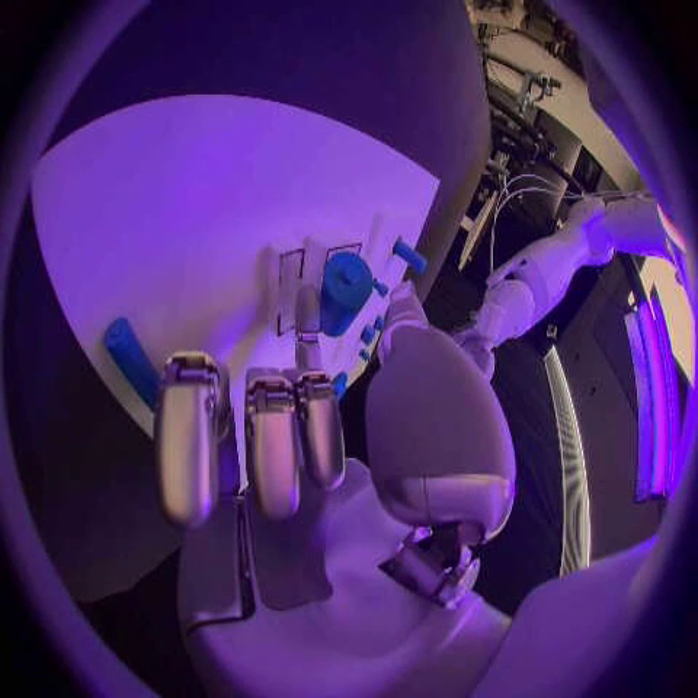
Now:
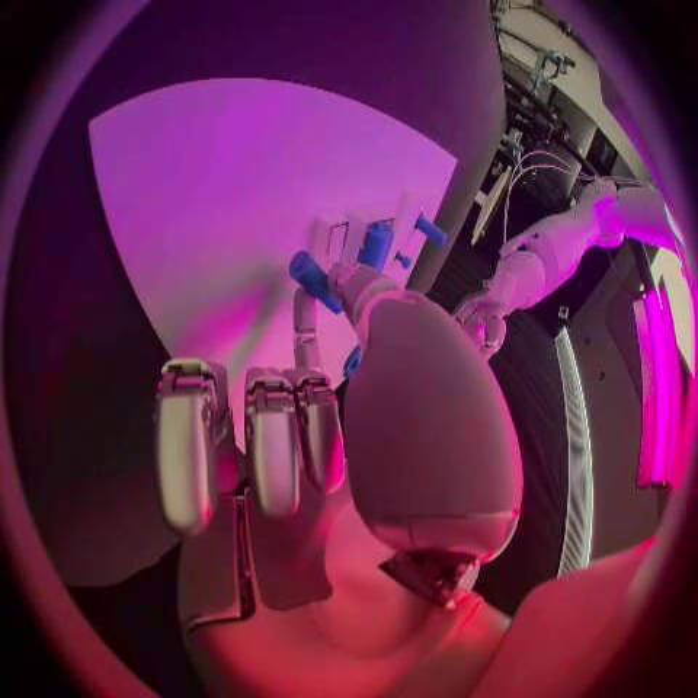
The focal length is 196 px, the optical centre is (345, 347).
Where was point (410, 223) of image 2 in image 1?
[387, 248]
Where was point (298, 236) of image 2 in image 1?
[244, 267]
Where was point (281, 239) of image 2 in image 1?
[222, 271]
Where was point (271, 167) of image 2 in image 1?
[203, 191]
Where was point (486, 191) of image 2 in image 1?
[472, 216]
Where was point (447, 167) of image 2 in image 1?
[429, 190]
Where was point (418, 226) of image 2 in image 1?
[396, 251]
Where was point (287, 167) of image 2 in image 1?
[223, 189]
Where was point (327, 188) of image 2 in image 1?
[277, 211]
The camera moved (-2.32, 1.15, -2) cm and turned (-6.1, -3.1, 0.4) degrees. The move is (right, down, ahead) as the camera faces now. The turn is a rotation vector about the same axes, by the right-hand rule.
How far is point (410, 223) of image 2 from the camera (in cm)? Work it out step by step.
Match in image 1: (387, 248)
Lens distortion: too large to triangulate
Depth: about 23.2 cm
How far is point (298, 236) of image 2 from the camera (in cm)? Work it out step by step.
Match in image 1: (244, 267)
Lens distortion: too large to triangulate
Depth: about 12.3 cm
